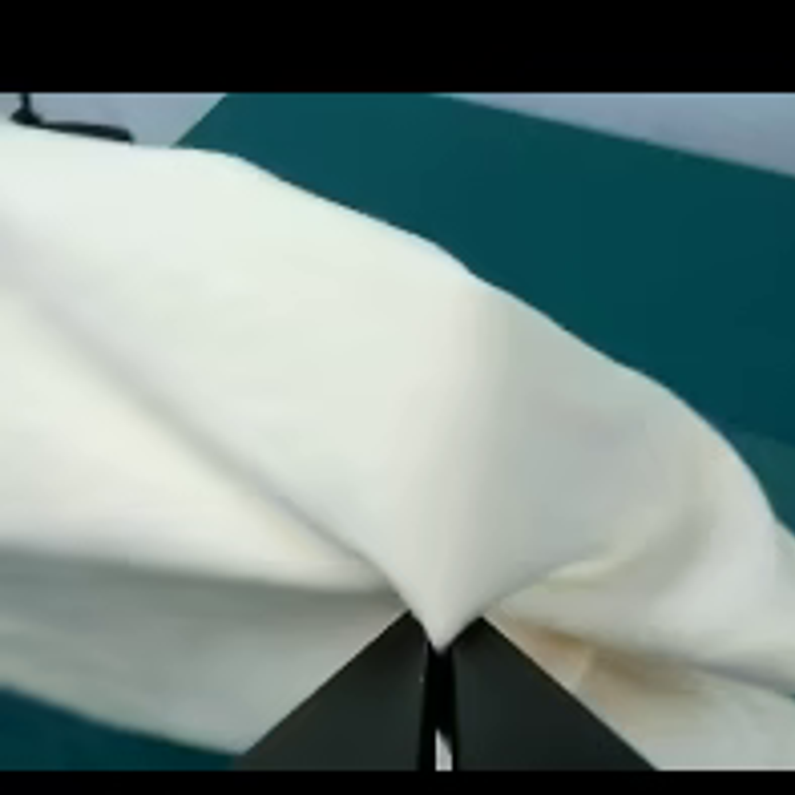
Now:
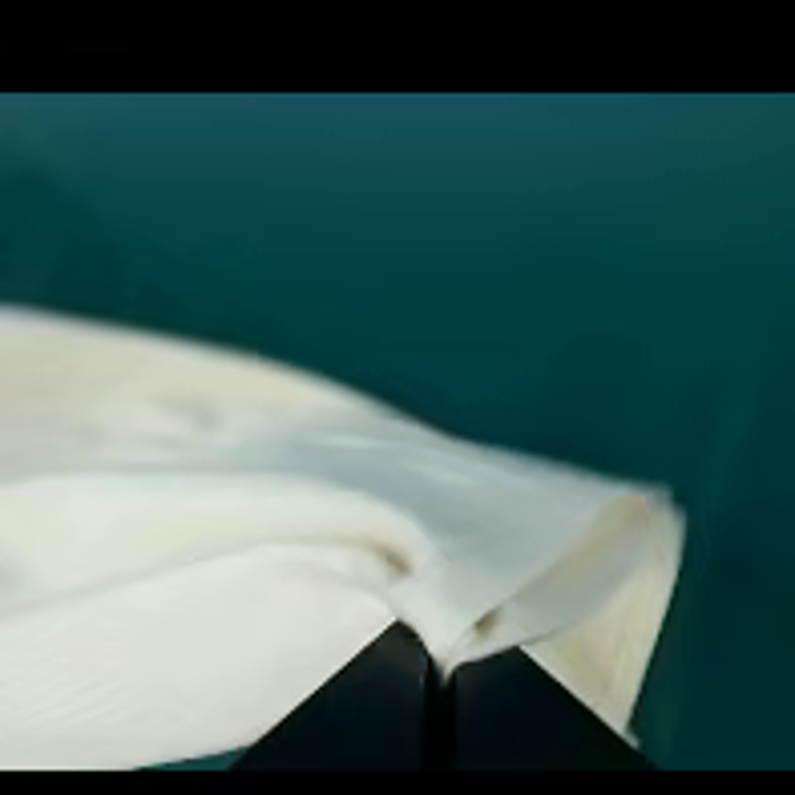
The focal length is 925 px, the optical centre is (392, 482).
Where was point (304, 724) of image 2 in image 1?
on the gripper
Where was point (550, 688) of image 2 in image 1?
on the gripper
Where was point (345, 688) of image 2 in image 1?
on the gripper
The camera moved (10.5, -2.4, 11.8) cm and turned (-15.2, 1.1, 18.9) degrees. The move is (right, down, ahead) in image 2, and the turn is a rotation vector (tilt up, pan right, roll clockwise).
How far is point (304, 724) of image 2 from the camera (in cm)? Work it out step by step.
In image 1: it moves with the camera, so can't triangulate
Depth by eye ≈ 11.5 cm
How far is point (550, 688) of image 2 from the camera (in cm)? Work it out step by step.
In image 1: it moves with the camera, so can't triangulate
Depth by eye ≈ 12.6 cm
